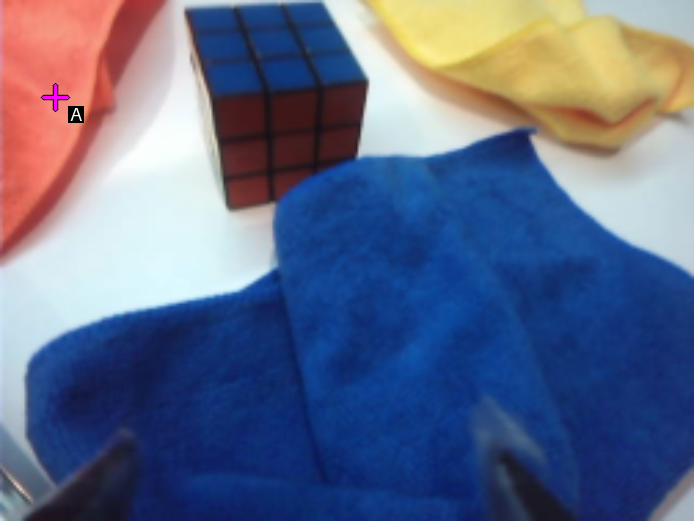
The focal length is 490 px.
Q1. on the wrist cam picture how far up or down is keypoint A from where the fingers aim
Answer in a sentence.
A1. The gripper's vertical error to keypoint A, expressed in its own frame, is 1.5in up.

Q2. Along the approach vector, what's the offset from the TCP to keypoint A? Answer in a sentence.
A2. The forward distance from the fingertips along the approach axis to keypoint A is 6.1in.

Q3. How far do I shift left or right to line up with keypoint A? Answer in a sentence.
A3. The lateral shift required before the jaws line up with keypoint A is 4.8in left.

